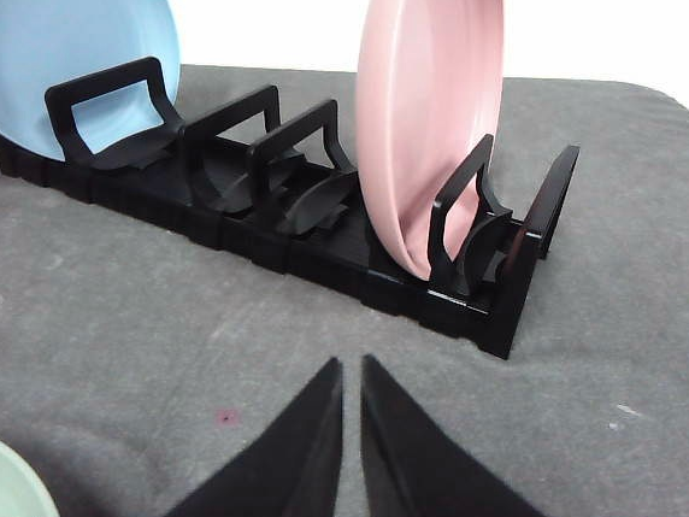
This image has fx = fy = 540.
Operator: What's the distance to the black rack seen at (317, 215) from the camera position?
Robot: about 36.7 centimetres
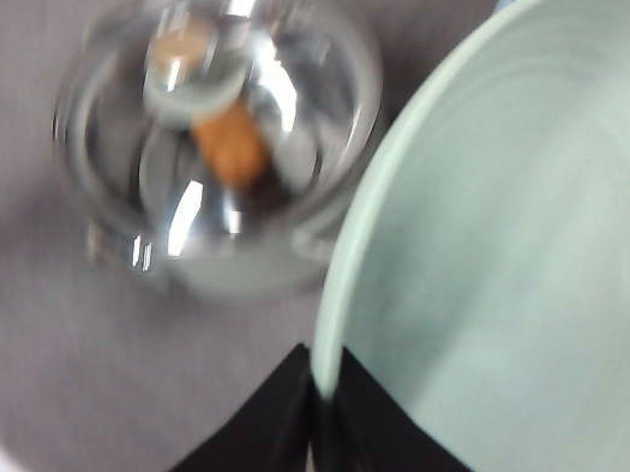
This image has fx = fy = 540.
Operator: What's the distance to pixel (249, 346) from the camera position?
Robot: about 46.0 centimetres
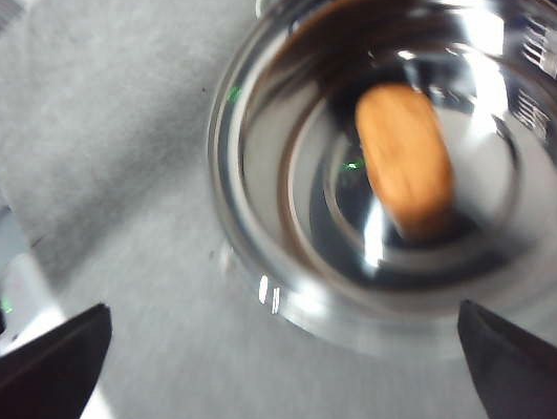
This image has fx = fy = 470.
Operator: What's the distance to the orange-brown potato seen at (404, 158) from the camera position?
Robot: about 28.7 centimetres
